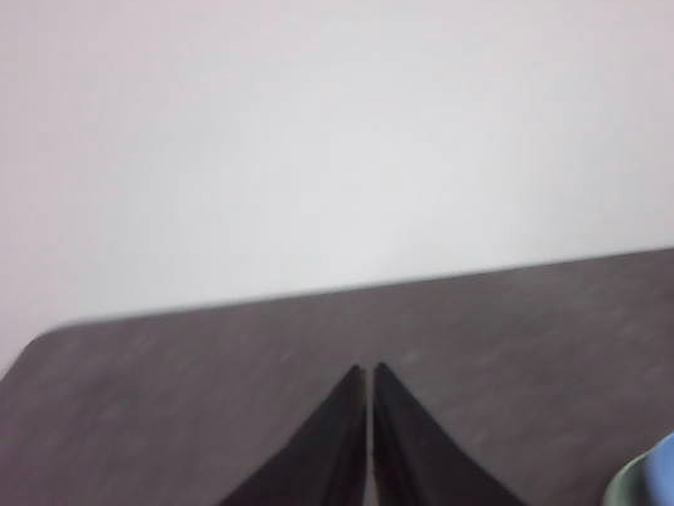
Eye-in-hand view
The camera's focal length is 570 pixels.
1. Which one's nearer, the surface at (463, 384) or the surface at (215, 273)?
The surface at (463, 384)
2. Along the viewing direction, how far away is the surface at (244, 385)? Roughly is fine.
596 millimetres
3. The surface at (56, 221) — depth? Roughly is fine.
699 millimetres
4. If I drew a straight line from the surface at (463, 384) to the surface at (29, 376), how long would it be? Roughly is fine.
464 millimetres
5. Is the gap between the camera and the surface at (29, 376) smaller than 340 millimetres? (Y/N)
N
6. In this picture, how far from the camera is the surface at (173, 99)? Roughly is fine.
671 millimetres
7. Roughly how far is the surface at (215, 273) from the surface at (244, 385) in the actual scene? Roughly is fine.
197 millimetres
8. So how far is the surface at (173, 99) from the surface at (600, 82)? Roughly is fine.
536 millimetres
